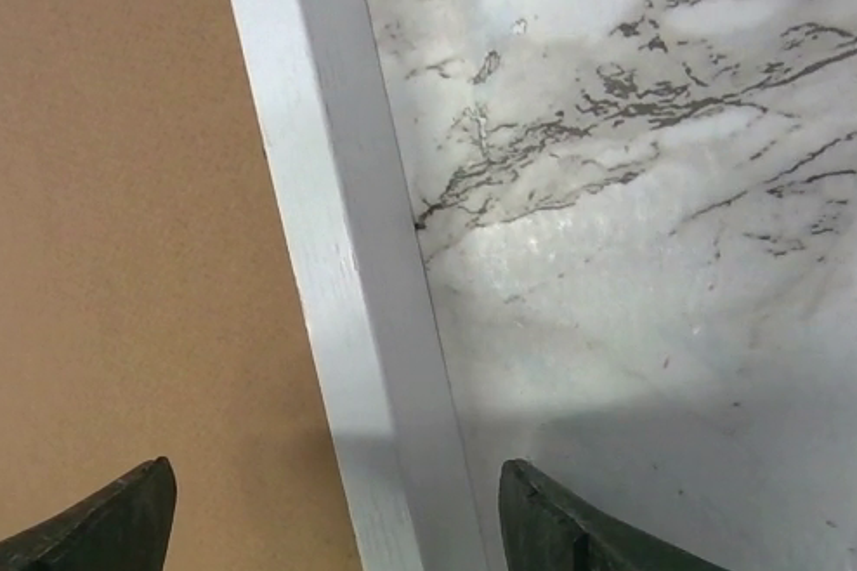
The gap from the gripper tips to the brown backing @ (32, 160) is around 14.5 centimeters.
